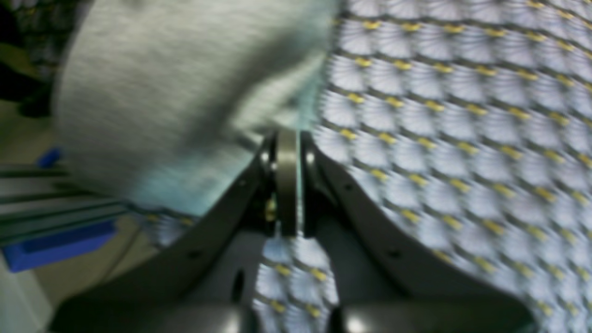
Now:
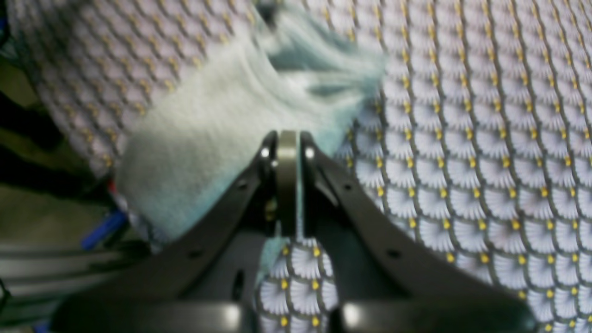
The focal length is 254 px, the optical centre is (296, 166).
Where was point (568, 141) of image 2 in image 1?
out of view
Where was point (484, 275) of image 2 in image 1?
[499, 259]
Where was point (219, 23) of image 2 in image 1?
out of view
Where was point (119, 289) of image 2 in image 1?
on the gripper
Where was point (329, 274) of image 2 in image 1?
hidden
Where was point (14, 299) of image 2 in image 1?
out of view
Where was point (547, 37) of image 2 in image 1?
out of view
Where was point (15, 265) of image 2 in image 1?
out of view
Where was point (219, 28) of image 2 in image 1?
out of view
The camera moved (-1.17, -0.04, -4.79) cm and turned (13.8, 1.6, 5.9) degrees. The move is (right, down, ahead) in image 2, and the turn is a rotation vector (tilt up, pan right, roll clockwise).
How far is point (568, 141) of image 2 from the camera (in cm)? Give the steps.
Match in image 1: out of view, so can't triangulate
Estimated depth ~ 22.8 cm
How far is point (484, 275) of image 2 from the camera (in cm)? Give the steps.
Match in image 1: (499, 259)
Lens distortion: small
With the camera's turn undone = (499, 259) rotated by (-13.8, -1.6, -5.9) degrees = (523, 309)
Disparity in x = 523 - 484 = 39 px
Pixels from centre = 523 - 296 = 227 px
Depth = (focal length * move right - pixels from centre * move ahead) / disparity = (254 * (-1.17) - 227 * (-4.79)) / 39 = (-297.18 - (-1087.33)) / 39 = 790.15 / 39 = 20.3 cm
